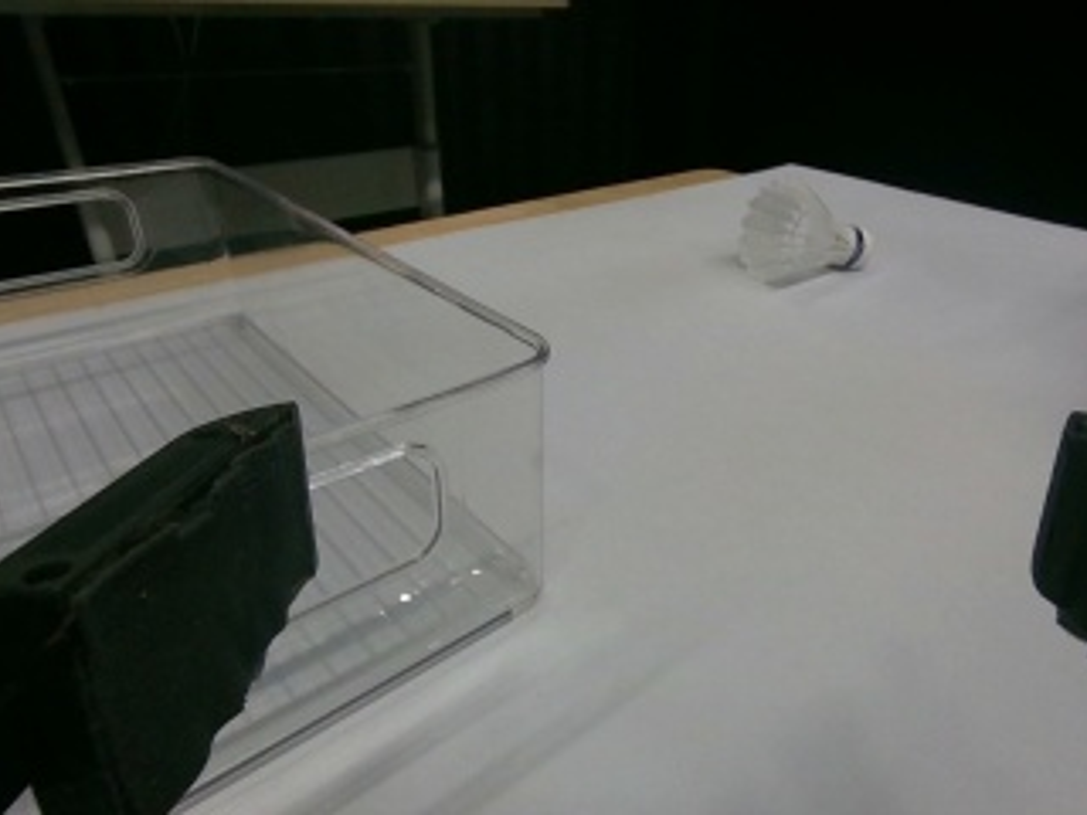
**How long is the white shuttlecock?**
End to end, the white shuttlecock spans about 7.7 cm.

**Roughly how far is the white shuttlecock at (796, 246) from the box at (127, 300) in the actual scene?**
The distance of the white shuttlecock at (796, 246) from the box at (127, 300) is about 35.2 cm.

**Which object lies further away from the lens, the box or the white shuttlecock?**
Given the box and the white shuttlecock, the farther one from the lens is the white shuttlecock.

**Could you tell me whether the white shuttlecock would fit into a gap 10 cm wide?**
yes

